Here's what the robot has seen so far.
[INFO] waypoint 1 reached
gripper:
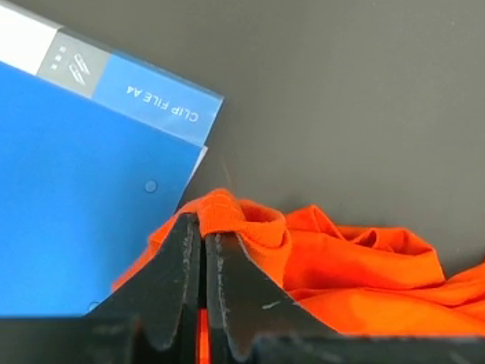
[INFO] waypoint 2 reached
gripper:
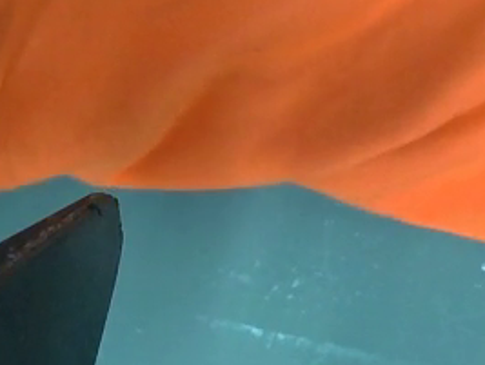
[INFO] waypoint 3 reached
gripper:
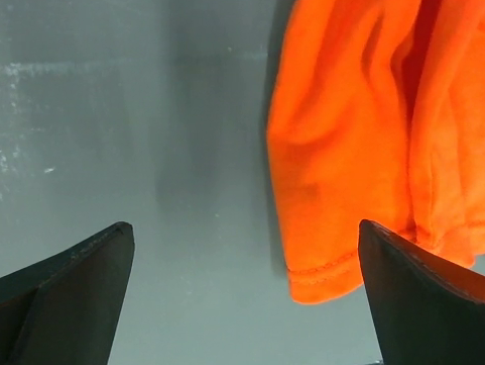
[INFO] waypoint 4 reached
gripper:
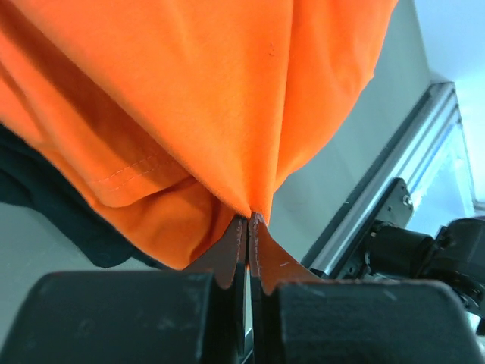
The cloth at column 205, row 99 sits 13.1 centimetres from the camera.
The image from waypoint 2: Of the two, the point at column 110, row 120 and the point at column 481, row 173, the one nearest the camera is the point at column 110, row 120.
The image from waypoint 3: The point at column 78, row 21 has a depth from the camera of 14.2 centimetres.
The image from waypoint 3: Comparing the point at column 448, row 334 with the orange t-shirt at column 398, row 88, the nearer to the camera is the point at column 448, row 334.
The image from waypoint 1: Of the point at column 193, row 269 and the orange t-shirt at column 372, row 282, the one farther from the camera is the orange t-shirt at column 372, row 282.
